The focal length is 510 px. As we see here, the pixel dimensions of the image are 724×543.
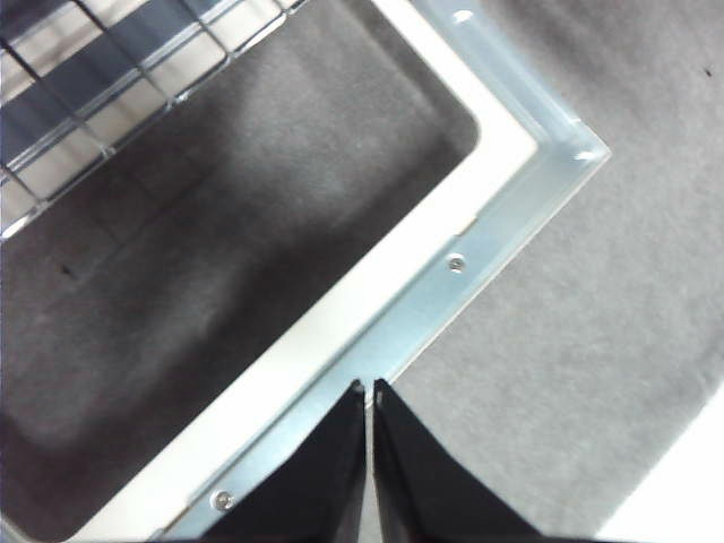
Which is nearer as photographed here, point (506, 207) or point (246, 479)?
point (246, 479)

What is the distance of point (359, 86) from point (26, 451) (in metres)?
0.212

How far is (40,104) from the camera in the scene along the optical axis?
0.190 m

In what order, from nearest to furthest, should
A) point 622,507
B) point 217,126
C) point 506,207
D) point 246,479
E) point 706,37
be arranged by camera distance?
point 246,479 → point 506,207 → point 217,126 → point 622,507 → point 706,37

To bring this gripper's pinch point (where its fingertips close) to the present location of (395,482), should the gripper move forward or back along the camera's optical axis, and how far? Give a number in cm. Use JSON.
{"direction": "back", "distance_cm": 5.3}

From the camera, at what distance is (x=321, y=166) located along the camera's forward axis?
0.240m

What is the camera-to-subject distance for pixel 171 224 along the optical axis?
22.4cm

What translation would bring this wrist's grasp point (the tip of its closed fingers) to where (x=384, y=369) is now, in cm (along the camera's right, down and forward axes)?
(0.5, 0.9, 5.9)

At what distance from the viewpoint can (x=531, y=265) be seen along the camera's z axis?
0.844 ft

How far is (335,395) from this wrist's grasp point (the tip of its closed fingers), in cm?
6.0

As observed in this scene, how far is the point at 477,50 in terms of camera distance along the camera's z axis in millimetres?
218

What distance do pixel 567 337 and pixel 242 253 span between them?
163 mm

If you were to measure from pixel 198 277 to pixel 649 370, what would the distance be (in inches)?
8.94

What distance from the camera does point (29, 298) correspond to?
21.0 centimetres

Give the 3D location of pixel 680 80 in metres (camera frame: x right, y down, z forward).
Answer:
(0.172, -0.106, 0.286)

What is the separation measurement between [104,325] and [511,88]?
7.78 inches

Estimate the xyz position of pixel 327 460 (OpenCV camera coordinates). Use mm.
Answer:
(-7, 30, 83)

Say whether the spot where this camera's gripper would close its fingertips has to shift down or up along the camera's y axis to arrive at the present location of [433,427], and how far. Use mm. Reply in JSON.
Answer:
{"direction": "down", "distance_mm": 45}

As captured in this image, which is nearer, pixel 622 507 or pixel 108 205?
pixel 108 205

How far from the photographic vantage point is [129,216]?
0.725ft

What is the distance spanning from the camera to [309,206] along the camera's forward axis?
23.6 centimetres

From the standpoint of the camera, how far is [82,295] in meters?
0.214

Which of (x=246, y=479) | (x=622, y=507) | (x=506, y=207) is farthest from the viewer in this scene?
(x=622, y=507)

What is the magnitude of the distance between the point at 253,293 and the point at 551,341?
14.6cm

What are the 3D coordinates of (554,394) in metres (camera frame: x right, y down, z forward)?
(0.090, 0.060, 0.253)

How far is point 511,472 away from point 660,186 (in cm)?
16.9

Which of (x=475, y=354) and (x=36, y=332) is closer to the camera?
(x=36, y=332)
